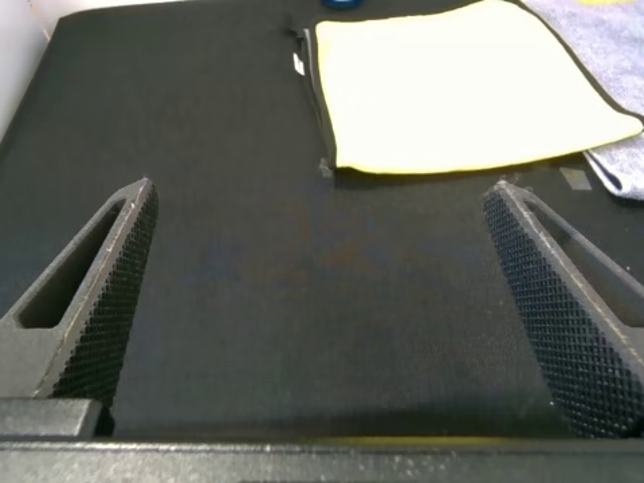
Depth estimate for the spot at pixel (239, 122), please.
48 cm.
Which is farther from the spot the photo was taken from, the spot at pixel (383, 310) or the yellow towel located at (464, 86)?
The yellow towel located at (464, 86).
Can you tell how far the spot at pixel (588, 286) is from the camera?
9 cm.
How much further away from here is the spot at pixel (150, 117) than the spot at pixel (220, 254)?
11 cm.
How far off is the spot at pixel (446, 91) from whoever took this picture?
49 cm.
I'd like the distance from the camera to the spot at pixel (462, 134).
45 cm.
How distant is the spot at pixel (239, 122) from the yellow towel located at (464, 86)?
26 cm.
